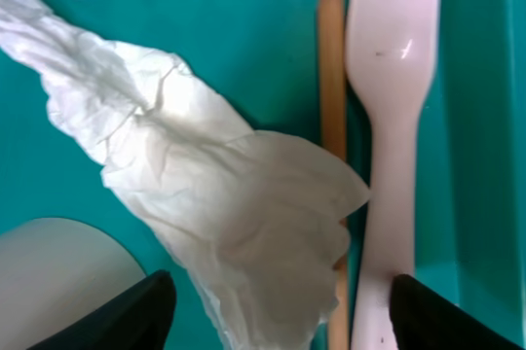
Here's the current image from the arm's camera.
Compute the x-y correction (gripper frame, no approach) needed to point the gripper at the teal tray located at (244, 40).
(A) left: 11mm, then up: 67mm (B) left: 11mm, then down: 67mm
(A)
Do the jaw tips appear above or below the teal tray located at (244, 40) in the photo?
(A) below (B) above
(A)
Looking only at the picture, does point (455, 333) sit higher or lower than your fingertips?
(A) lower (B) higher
(A)
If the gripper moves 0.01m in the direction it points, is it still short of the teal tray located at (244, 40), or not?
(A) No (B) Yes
(B)
